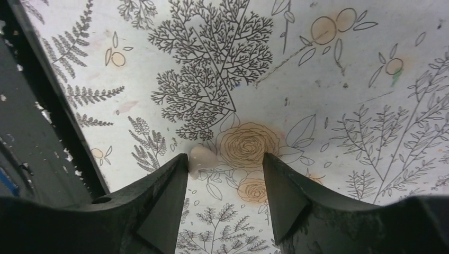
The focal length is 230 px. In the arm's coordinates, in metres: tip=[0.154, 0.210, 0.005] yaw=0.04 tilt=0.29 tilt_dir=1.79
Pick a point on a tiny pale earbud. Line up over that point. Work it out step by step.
Tiny pale earbud: pixel (201, 159)
Going straight down, the gripper lands at: (225, 154)
Error right in the image ≈ -0.017 m
Error up in the image ≈ -0.003 m
Image right, in the arm's axes = (cos(yaw), sin(yaw)) = (cos(0.04), sin(0.04)) = (0.999, 0.040)
Image up, in the arm's axes = (-sin(yaw), cos(yaw)) = (-0.040, 0.999)
Move = error right × image right + error up × image up = -0.017 × (0.999, 0.040) + (-0.003) × (-0.040, 0.999) = (-0.017, -0.004) m
Target = tip + move = (0.154, 0.210) + (-0.017, -0.004) = (0.137, 0.206) m
Length of the move = √((-0.017)² + (-0.004)²) = 0.017 m
Lined up before moving (within 0.02 m)? 0.017 < 0.02, so yes
